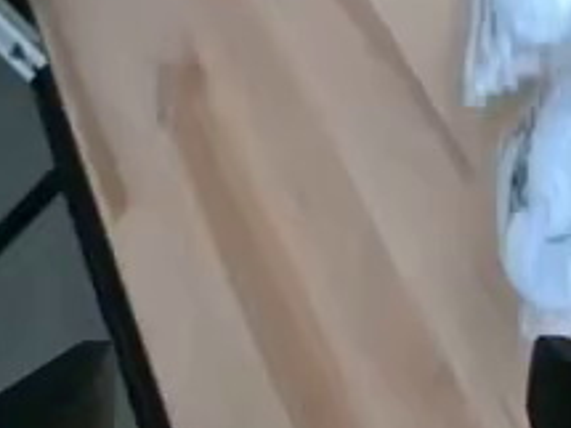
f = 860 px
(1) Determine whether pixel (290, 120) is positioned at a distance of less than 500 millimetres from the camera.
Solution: yes
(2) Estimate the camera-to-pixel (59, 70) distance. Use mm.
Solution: ~522 millimetres
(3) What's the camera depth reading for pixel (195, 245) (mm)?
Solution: ~423 millimetres
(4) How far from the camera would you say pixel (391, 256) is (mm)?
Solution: ~354 millimetres
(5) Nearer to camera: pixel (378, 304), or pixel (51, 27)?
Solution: pixel (378, 304)
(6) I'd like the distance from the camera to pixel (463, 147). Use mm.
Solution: ~343 millimetres
